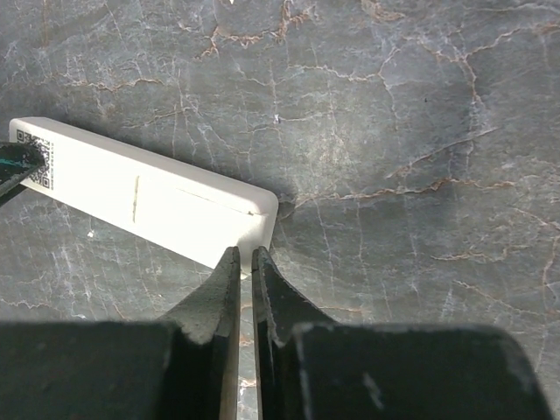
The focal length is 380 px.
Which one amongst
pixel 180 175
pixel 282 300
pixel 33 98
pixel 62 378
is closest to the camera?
pixel 62 378

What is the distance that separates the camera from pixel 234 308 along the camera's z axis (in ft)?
0.305

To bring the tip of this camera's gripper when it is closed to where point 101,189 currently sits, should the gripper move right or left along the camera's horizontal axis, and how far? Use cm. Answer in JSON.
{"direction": "left", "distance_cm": 7.1}

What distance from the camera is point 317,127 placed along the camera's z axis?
0.145 metres

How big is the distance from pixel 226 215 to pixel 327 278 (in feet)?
0.164

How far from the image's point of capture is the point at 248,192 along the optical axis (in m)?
0.152

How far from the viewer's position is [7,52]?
0.207 m

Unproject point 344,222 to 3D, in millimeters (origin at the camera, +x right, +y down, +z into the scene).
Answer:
(25, 5, 150)

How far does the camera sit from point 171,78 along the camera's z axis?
0.166 meters

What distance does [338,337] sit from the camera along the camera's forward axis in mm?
34

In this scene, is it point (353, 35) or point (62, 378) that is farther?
point (353, 35)

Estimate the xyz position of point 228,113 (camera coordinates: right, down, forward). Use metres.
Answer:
(-0.022, -0.041, 0.159)

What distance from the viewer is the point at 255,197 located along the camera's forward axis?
0.487ft

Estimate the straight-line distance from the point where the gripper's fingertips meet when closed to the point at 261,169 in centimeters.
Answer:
3.6

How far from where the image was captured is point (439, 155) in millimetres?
131

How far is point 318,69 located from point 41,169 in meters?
0.145

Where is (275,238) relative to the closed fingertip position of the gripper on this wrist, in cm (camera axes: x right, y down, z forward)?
(1.1, -0.5, 1.6)

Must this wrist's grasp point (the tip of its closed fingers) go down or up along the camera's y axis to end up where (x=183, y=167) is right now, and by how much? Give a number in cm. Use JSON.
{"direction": "up", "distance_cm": 3.6}

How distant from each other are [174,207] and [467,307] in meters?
0.119

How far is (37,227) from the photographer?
0.238 meters

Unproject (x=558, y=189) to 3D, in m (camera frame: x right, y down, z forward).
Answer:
(0.084, -0.006, 0.120)

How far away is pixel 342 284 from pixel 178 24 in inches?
5.08

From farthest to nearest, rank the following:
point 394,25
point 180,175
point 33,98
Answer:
point 33,98 > point 180,175 > point 394,25

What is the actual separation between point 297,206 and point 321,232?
0.014m

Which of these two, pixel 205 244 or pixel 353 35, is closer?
pixel 353 35

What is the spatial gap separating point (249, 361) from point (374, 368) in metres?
0.170
